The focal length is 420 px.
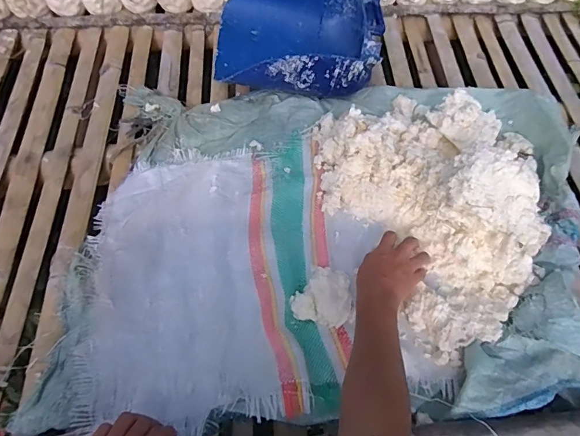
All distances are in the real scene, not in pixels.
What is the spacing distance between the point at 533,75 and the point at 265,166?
698mm

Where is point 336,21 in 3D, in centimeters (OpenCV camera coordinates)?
(10.8, -45.9, 96.4)

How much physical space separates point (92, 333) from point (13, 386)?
5.29 inches

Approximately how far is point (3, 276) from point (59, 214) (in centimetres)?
13.2

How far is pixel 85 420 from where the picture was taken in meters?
0.56

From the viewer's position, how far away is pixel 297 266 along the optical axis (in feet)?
2.31

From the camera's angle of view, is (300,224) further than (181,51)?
No

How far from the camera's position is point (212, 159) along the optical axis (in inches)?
31.00

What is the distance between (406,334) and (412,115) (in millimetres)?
461

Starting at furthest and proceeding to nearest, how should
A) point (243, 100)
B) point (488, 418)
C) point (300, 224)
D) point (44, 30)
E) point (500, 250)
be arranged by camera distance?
point (44, 30) → point (243, 100) → point (300, 224) → point (500, 250) → point (488, 418)

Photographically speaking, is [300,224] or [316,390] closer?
[316,390]

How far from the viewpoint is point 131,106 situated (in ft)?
2.83

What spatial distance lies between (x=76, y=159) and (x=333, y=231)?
1.695 ft

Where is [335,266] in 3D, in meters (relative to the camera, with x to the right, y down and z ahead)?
(0.077, 0.081, 0.704)

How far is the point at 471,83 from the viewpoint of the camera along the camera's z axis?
947 mm

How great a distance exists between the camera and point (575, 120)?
0.89 meters

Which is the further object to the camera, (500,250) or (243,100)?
(243,100)

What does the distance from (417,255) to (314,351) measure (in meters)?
0.23

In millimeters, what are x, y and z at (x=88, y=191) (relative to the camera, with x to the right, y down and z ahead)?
(-368, -49, 766)

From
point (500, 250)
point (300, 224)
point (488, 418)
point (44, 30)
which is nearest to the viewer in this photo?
point (488, 418)

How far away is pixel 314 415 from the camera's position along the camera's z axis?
563 millimetres

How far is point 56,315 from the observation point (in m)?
0.65

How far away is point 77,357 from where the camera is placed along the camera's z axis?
59.4 cm
